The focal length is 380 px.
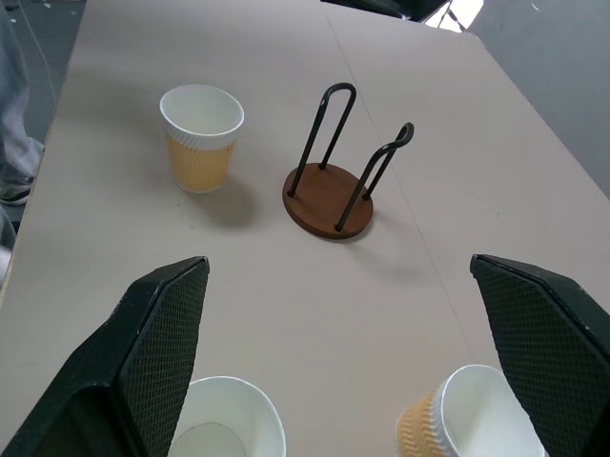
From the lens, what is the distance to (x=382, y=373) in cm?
32.3

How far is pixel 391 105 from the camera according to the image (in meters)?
0.57

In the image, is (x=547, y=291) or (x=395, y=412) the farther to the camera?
(x=395, y=412)

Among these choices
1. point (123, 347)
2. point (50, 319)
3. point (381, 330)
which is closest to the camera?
point (123, 347)

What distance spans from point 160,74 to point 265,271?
290mm

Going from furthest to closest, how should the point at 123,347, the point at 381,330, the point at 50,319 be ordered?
the point at 381,330 > the point at 50,319 > the point at 123,347

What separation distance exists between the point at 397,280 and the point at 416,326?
0.05m

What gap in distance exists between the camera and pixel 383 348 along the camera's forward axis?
337 millimetres

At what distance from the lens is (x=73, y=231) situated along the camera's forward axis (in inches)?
12.40

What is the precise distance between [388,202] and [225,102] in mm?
214

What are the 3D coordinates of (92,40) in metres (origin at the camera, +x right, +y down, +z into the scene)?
(-0.258, -0.232, 0.461)

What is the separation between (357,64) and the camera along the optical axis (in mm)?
613

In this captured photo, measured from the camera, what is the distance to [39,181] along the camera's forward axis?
13.04 inches

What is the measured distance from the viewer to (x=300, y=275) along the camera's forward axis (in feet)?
1.17

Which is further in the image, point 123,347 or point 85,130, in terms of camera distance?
point 85,130

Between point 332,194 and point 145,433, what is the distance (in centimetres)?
36.8

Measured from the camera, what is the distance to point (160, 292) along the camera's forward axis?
0.07 metres

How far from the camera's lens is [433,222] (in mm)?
446

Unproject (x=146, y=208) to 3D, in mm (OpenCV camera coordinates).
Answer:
(-143, -17, 347)

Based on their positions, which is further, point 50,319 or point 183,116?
point 183,116

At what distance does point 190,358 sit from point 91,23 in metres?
0.55

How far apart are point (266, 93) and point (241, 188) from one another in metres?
0.17

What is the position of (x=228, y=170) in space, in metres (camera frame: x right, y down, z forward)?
(-0.077, -0.060, 0.402)
